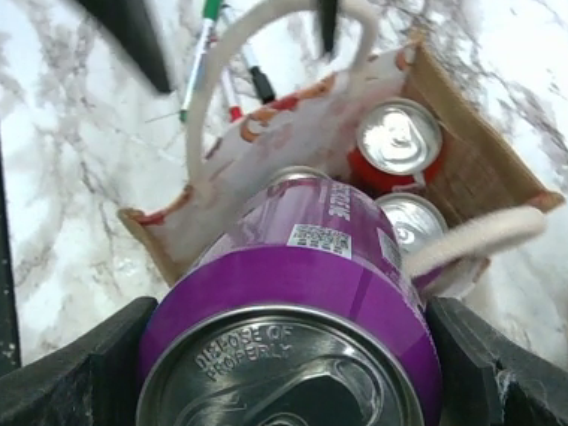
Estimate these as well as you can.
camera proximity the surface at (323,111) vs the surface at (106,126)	the surface at (323,111)
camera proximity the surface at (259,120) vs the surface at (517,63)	the surface at (259,120)
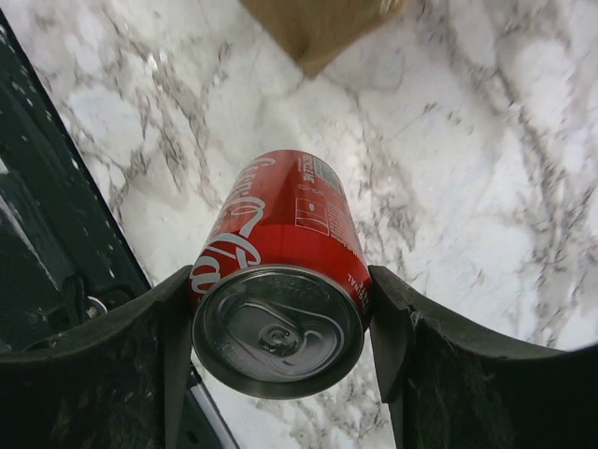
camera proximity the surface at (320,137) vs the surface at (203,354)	the surface at (203,354)
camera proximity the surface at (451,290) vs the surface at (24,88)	the surface at (24,88)
